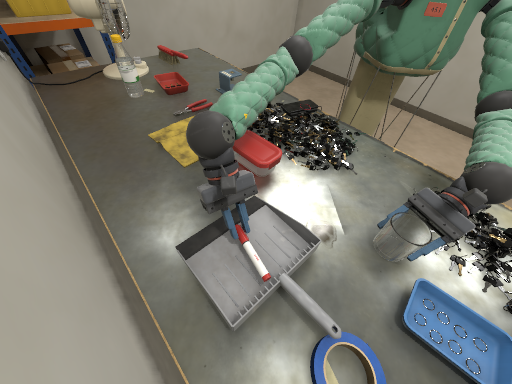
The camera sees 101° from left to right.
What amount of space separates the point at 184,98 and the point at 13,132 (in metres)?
0.629

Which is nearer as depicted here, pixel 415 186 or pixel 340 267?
pixel 340 267

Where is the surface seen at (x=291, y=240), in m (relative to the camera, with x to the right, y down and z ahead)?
(0.085, 0.116, 0.505)

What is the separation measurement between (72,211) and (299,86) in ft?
10.116

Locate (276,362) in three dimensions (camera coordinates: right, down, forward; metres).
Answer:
(0.035, 0.288, 0.357)

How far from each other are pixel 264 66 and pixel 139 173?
0.466 metres

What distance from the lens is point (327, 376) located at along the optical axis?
349 millimetres

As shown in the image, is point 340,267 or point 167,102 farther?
point 167,102

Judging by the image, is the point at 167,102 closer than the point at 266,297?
No

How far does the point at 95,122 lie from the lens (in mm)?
778

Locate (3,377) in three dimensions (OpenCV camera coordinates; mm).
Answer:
(-143, 105, 120)

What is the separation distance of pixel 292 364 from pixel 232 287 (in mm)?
163

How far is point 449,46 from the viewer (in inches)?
35.16

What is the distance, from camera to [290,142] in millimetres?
753

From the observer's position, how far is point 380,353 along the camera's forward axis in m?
0.374

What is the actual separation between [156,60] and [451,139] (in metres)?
2.892

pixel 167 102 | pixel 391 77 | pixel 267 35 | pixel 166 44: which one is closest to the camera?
pixel 167 102

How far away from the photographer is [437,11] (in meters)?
0.814

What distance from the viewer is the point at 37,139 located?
553 millimetres

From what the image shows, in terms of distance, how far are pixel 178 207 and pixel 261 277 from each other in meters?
0.283

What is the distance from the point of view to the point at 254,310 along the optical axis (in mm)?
397

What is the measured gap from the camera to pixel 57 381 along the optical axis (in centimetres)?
15.3

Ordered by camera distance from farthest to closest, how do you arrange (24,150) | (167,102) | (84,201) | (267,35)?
(267,35), (167,102), (84,201), (24,150)
